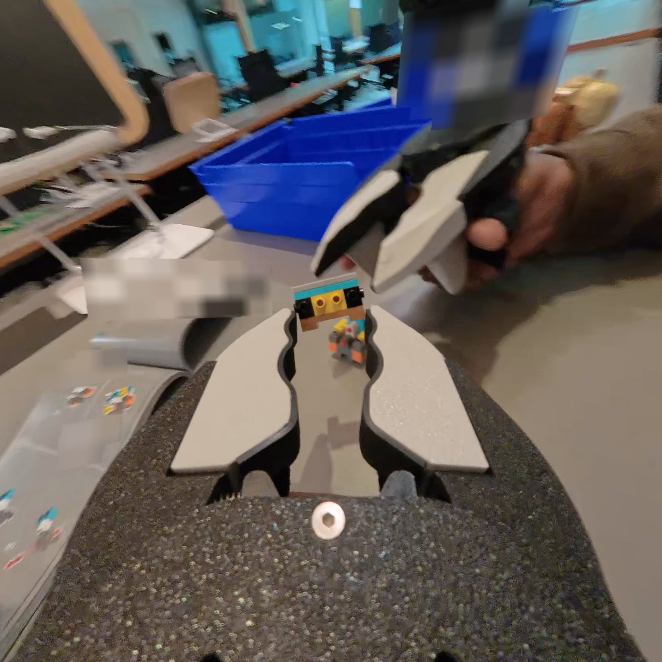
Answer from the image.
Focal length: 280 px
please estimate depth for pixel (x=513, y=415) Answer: ~178 mm.
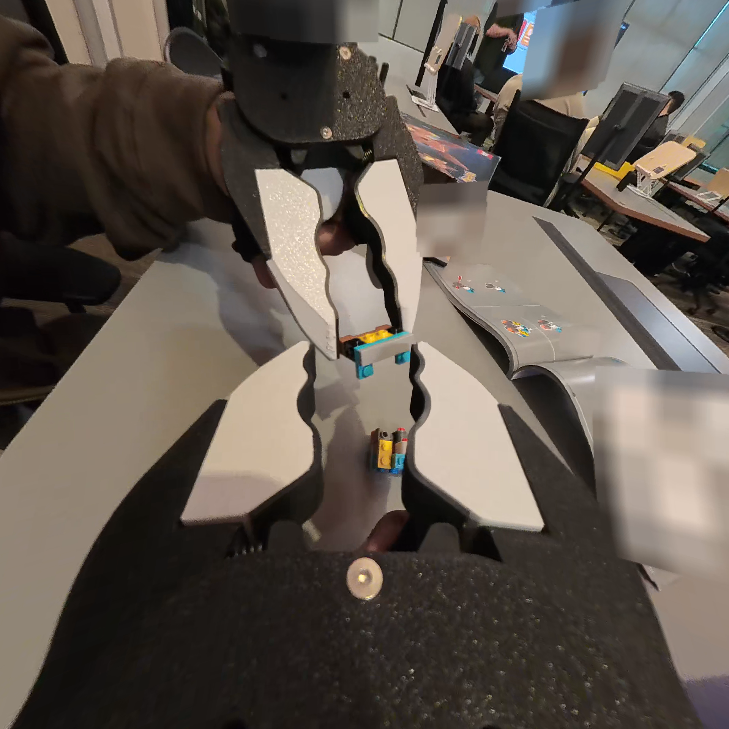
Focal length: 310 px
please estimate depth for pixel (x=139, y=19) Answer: ~2430 mm.
